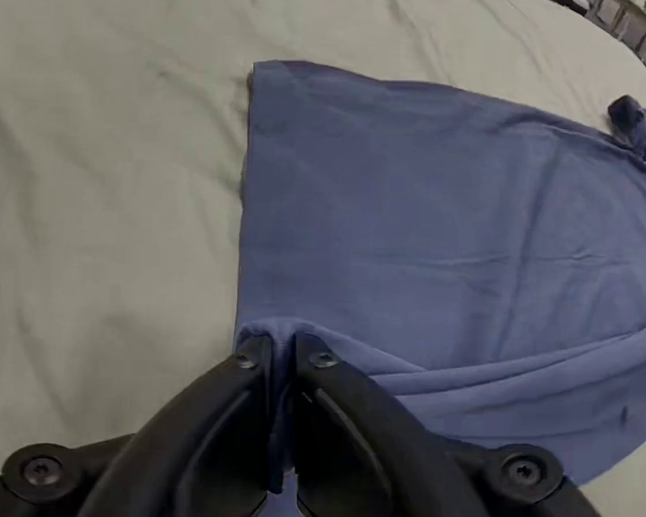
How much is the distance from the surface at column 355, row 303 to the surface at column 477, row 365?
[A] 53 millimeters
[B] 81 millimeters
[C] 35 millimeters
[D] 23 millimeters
B
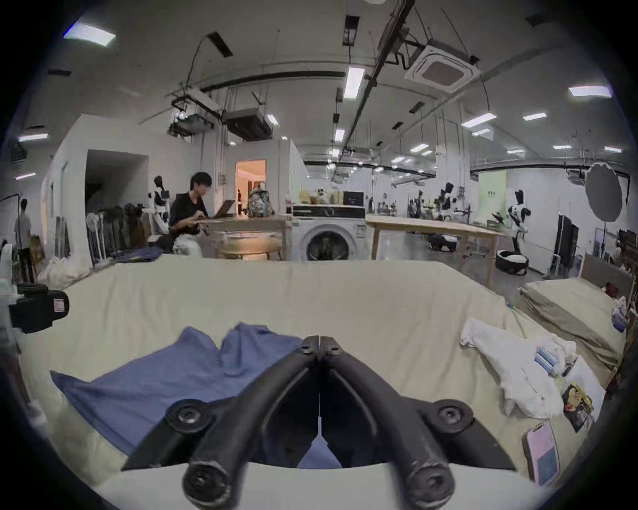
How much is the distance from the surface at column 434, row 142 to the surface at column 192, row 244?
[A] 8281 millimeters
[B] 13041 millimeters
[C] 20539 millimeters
A
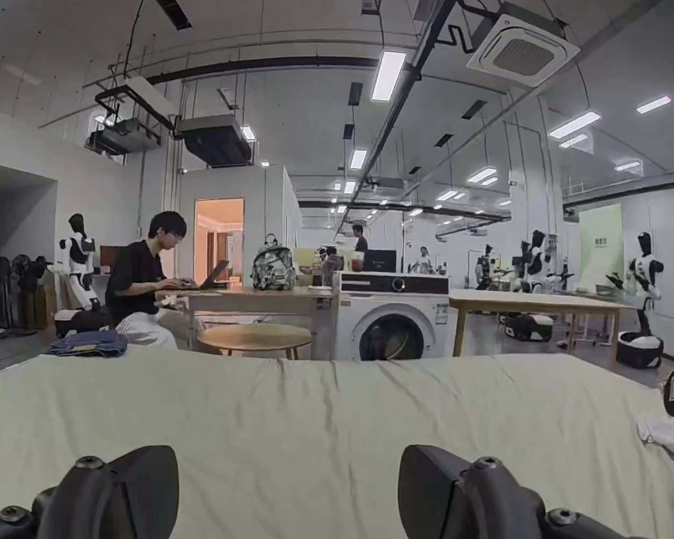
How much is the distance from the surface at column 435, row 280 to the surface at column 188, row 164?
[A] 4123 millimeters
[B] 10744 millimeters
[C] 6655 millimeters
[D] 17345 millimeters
C
